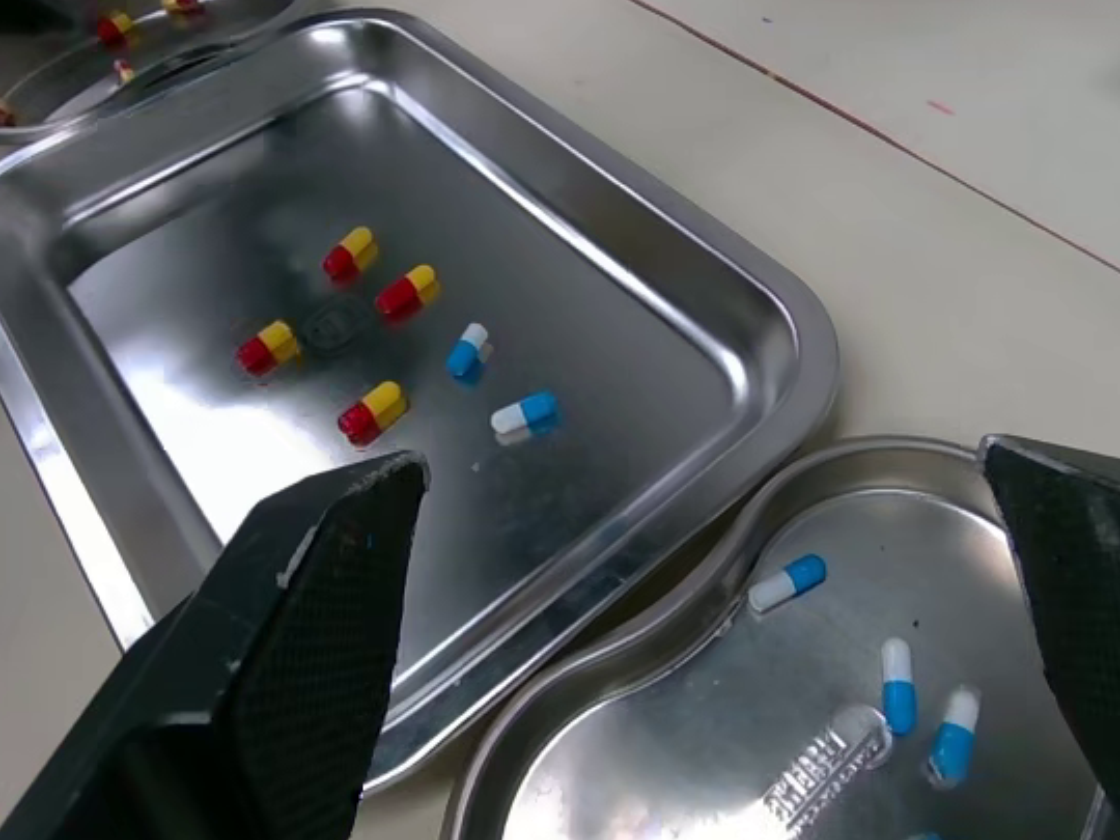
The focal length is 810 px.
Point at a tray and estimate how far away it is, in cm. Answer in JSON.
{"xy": [133, 245], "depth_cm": 32.0}
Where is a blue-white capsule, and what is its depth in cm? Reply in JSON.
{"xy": [899, 670], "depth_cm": 19.9}
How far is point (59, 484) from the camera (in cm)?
22.8
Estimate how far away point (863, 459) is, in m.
0.22
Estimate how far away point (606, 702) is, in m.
0.20
